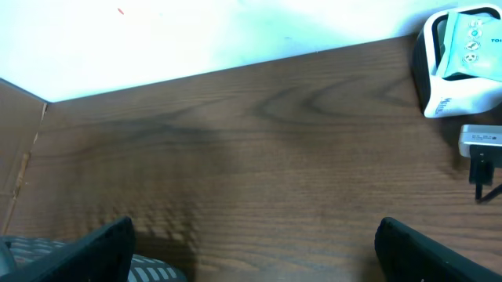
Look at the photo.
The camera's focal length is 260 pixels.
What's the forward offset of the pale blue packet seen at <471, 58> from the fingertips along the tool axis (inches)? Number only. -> 10.0
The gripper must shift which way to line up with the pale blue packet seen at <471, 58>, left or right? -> right
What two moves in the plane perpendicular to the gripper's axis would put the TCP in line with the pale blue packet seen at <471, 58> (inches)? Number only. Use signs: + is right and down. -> [10.6, -1.1]
